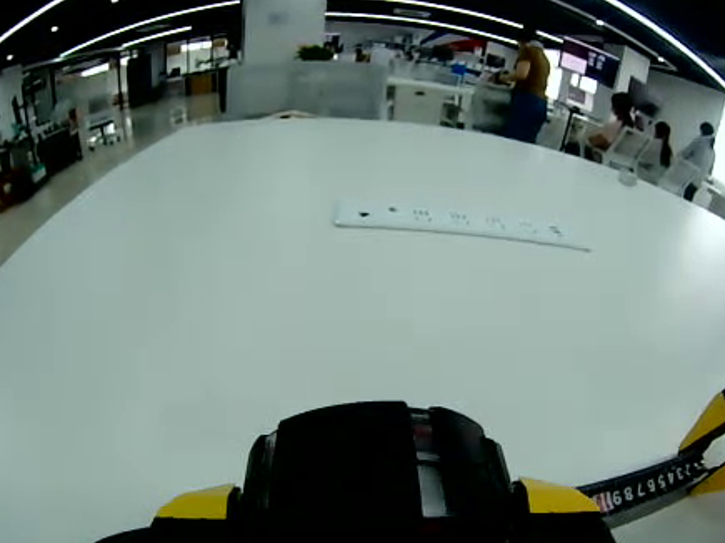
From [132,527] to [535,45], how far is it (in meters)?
3.115

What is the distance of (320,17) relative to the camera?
168.95 inches

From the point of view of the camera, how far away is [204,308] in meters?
0.239

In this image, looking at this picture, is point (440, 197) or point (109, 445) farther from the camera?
point (440, 197)

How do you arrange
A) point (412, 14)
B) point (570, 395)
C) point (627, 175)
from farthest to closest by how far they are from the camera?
1. point (412, 14)
2. point (627, 175)
3. point (570, 395)

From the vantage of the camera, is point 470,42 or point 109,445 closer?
point 109,445

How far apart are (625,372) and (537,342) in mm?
78

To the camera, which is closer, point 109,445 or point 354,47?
point 109,445

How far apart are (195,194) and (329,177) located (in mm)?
176

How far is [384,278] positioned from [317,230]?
0.316ft

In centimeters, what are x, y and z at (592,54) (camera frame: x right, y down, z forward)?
(221.1, -230.6, 253.5)

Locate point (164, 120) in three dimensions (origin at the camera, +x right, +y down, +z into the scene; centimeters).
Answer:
(-288.7, -225.3, 427.0)

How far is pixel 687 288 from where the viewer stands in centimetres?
32.0

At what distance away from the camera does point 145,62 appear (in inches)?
175.39

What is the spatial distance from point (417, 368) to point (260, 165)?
415 mm

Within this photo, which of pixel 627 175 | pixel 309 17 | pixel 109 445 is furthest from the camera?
pixel 309 17

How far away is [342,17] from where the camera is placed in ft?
16.538

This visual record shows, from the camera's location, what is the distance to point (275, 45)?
4383 mm

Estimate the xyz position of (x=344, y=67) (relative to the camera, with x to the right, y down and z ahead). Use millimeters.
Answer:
(-62, -580, 891)

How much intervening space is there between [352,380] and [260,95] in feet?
3.043

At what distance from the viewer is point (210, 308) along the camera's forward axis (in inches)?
9.44

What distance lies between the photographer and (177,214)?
14.47 inches

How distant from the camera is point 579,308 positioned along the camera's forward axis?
0.263 meters
